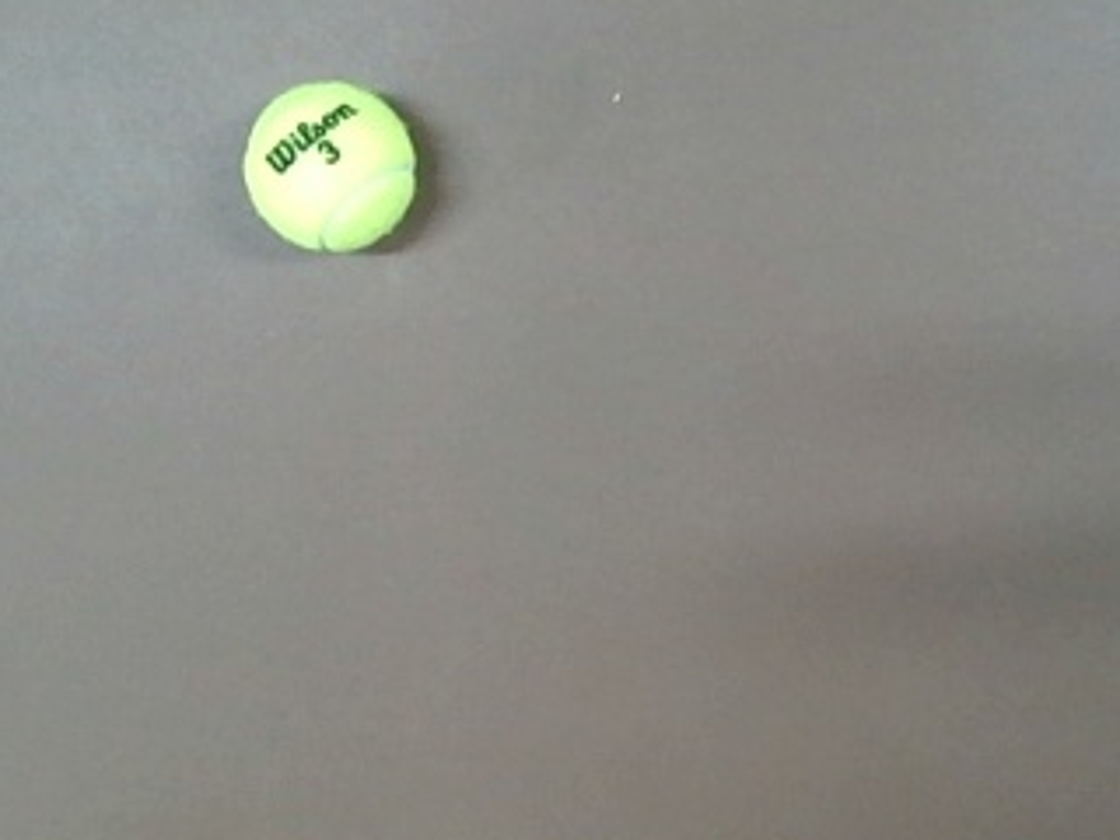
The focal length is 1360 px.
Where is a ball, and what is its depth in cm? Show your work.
Location: (327, 155)
Edge pixels: (246, 166), (414, 166)
Size in the image = 414 - 246 = 168 px
Real size ≈ 6.6 cm
Distance from the camera = focal length × real size / size in the image = 1360 × 6.6 / 168 = 53.4 cm
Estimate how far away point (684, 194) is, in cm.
59.1
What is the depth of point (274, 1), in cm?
57.7
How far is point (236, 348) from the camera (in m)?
0.602
